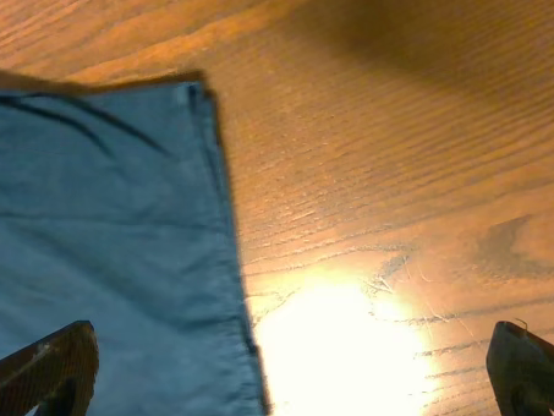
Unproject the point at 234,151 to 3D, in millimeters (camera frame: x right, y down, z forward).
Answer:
(-31, -42, 292)

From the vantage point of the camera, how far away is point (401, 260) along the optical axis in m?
0.270

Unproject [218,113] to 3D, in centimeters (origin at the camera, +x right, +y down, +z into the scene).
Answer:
(-4.3, -7.0, 29.3)

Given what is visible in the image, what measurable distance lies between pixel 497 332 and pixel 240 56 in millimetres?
250

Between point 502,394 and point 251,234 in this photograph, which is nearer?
point 502,394

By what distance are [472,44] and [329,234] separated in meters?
0.154

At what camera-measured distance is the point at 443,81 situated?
25.3cm

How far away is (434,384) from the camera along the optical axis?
27.1 centimetres

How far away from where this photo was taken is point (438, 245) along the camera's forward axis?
26.3 centimetres

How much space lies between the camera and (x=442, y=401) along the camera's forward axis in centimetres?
27.1

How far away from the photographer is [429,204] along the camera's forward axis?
26.2cm

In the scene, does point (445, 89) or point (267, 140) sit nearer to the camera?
point (445, 89)

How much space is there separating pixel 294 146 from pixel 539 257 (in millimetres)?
178

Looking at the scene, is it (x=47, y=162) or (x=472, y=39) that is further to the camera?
(x=47, y=162)

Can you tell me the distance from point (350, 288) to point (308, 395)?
89mm

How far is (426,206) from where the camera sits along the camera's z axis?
0.263 metres

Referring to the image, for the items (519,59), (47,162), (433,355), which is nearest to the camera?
(519,59)

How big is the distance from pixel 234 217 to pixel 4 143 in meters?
0.208

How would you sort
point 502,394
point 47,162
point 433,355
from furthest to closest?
point 47,162
point 433,355
point 502,394

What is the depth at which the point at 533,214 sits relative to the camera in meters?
0.247

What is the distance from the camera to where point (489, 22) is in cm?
24.4

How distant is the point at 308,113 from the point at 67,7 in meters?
0.211

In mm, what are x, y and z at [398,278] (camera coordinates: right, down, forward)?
(84, 49, 271)
